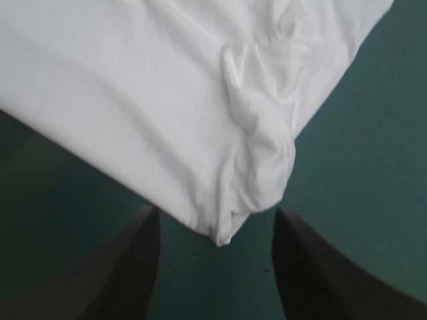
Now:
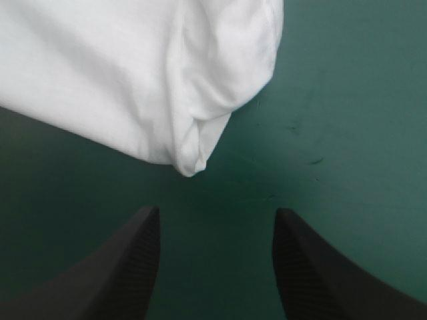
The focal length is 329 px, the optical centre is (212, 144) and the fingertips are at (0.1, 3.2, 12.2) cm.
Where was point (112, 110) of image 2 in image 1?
[179, 194]
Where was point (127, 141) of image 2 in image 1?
[184, 215]
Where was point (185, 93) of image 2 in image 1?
[229, 196]
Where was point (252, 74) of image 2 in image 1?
[272, 196]
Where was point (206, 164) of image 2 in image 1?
[230, 241]
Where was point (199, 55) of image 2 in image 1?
[241, 176]
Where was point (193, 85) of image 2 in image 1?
[235, 192]
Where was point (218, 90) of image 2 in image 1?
[250, 199]
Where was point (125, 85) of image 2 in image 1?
[192, 181]
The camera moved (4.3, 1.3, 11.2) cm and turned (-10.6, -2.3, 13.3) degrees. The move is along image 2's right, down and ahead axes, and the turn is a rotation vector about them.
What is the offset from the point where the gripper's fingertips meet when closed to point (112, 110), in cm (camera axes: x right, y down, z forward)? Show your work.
Match in image 1: (179, 194)
Lens distortion: small
Without the rotation = (179, 194) rotated by (10.6, 2.3, -13.3) degrees = (198, 138)
Parallax in x = 198 - 112 = 86 px
Pixels from centre = 198 - 212 = -14 px
Depth = (focal length * move right - pixels from centre * move ahead) / parallax = (329 * 4.3 - (-14) * 11.2) / 86 = (1414.7 - (-156.8)) / 86 = 1571.5 / 86 = 18.3 cm
Right of the camera = (x - centre x) * depth / focal length = (112 - 212) * 18.3 / 329 = -5.6 cm
Down from the camera = (y - centre y) * depth / focal length = (110 - 144) * 18.3 / 329 = -1.9 cm
Offset = (right, down, depth) - fingertips = (-5.6, -1.9, 18.3) - (0.1, 3.2, 12.2) = (-5.7, -5.1, 6.1) cm
Would closing now pinch that exact spot? no
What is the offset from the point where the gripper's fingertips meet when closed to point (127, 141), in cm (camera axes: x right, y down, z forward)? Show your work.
Match in image 1: (184, 215)
Lens distortion: small
Without the rotation = (184, 215) rotated by (10.6, 2.3, -13.3) degrees = (207, 156)
Parallax in x = 207 - 127 = 80 px
Pixels from centre = 207 - 212 = -5 px
Depth = (focal length * move right - pixels from centre * move ahead) / parallax = (329 * 4.3 - (-5) * 11.2) / 80 = (1414.7 - (-56)) / 80 = 1470.7 / 80 = 18.4 cm
Right of the camera = (x - centre x) * depth / focal length = (127 - 212) * 18.4 / 329 = -4.8 cm
Down from the camera = (y - centre y) * depth / focal length = (141 - 144) * 18.4 / 329 = -0.2 cm
Offset = (right, down, depth) - fingertips = (-4.8, -0.2, 18.4) - (0.1, 3.2, 12.2) = (-4.9, -3.4, 6.2) cm
Would closing now pinch that exact spot? no
